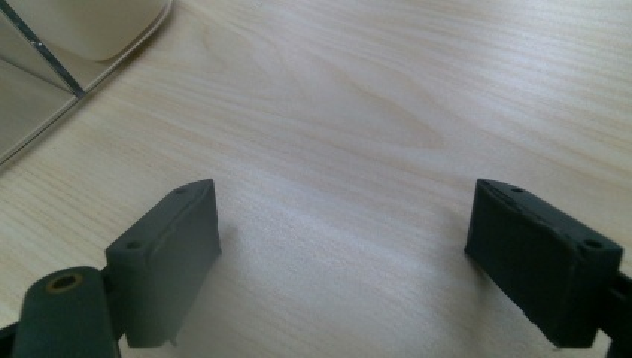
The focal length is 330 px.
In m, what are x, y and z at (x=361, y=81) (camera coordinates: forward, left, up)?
(0.168, -0.024, 0.051)

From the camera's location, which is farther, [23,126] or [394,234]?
[23,126]

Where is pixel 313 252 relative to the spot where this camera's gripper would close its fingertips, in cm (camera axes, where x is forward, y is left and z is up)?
(1.3, 0.9, -2.2)

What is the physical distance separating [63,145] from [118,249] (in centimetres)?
13.8

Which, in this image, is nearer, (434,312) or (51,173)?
(434,312)

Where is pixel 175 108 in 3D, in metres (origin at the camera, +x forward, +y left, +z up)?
(0.168, 0.073, 0.037)

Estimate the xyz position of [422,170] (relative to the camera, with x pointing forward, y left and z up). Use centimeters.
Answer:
(14.1, -4.7, 0.3)

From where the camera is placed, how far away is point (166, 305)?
0.229ft

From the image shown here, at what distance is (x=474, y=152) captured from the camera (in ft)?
0.47

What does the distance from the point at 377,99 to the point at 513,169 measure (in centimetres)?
6.9

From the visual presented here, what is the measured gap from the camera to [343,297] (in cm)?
11.8

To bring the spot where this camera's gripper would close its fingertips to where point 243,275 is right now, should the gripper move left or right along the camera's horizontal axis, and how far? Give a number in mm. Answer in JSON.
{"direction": "left", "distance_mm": 32}

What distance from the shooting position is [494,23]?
18.6 centimetres

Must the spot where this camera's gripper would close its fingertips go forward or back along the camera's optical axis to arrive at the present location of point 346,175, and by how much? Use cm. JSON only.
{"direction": "forward", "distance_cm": 3.0}

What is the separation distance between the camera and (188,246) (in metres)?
0.08

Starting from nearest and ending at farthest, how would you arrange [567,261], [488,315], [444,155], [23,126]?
[567,261], [488,315], [444,155], [23,126]

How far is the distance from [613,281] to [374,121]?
108mm

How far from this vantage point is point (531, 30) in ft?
0.60

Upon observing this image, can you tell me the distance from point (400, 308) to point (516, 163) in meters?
0.08

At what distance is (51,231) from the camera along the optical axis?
0.14m

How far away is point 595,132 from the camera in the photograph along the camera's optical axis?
148 mm

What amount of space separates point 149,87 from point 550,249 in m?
0.19

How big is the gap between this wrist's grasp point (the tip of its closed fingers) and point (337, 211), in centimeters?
2.2

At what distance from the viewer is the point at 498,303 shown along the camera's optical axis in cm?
9.4

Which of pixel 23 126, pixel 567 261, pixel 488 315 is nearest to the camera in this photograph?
pixel 567 261

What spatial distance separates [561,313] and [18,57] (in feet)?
0.91
